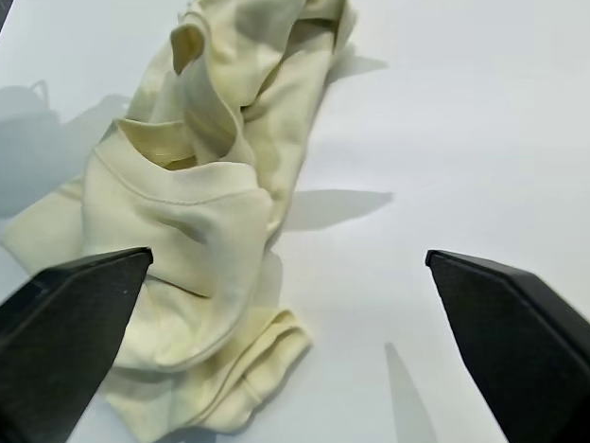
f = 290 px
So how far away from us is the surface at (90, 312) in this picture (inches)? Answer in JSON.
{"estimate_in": 2.8}

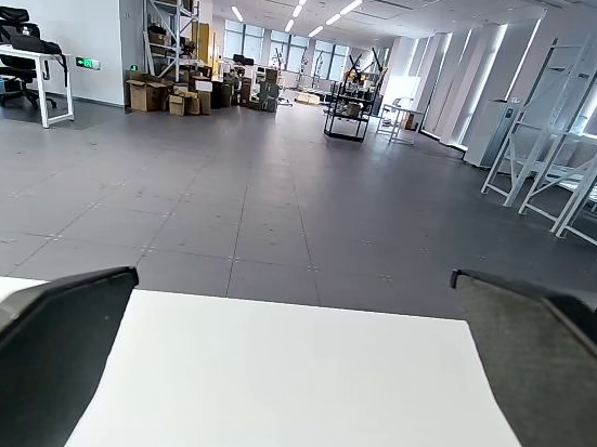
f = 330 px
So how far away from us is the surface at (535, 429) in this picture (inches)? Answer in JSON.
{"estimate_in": 2.5}

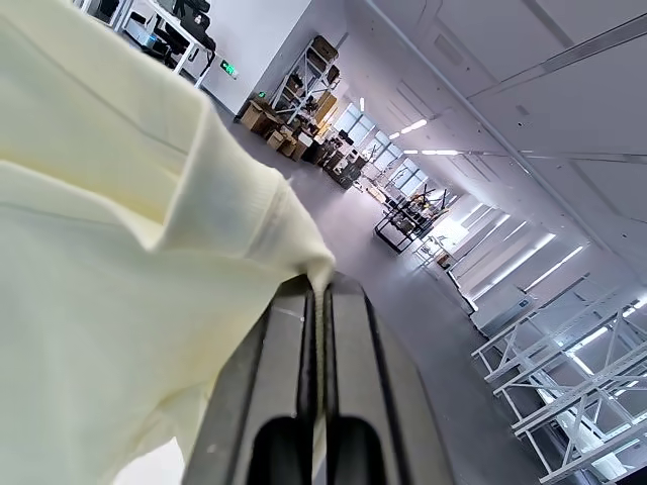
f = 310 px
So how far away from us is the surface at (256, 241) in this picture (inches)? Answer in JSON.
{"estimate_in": 3.1}

